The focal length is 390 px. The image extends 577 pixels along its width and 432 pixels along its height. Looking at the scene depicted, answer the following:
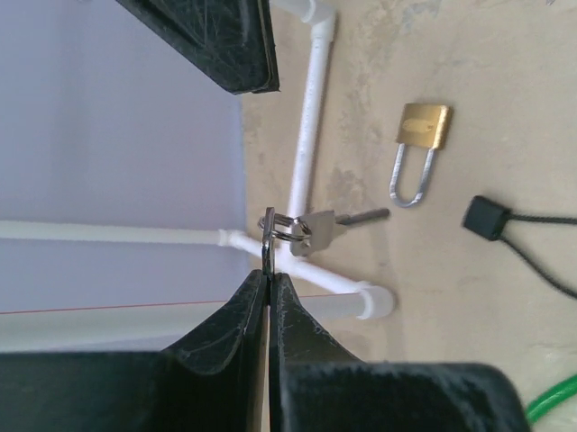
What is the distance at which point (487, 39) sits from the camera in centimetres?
37.3

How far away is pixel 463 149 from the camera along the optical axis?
38.6 cm

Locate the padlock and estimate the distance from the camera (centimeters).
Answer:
[422,126], 41.1 centimeters

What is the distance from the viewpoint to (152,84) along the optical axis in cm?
73.6

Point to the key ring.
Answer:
(287,223)

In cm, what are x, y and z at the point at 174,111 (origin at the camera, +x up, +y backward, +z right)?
(20.2, -74.9, -22.0)

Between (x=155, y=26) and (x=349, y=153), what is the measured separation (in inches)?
17.48

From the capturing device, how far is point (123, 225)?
25.74 inches

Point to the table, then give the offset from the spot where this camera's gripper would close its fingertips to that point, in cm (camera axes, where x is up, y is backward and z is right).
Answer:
(553, 108), offset (11.6, -17.3, 22.9)

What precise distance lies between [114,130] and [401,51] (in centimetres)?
49.0

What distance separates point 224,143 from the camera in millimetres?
801

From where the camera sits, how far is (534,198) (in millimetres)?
329

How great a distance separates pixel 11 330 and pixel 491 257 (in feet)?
1.248

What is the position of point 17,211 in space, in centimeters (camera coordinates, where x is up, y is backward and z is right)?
(0.7, -57.2, -40.1)

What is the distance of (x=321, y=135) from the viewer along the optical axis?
57.5 cm

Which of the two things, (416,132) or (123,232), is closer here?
(416,132)

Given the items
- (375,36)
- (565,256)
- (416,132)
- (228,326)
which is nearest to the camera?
(228,326)

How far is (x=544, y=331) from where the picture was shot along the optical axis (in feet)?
1.040

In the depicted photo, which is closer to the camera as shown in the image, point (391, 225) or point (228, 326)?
point (228, 326)

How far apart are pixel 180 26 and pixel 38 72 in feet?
2.210
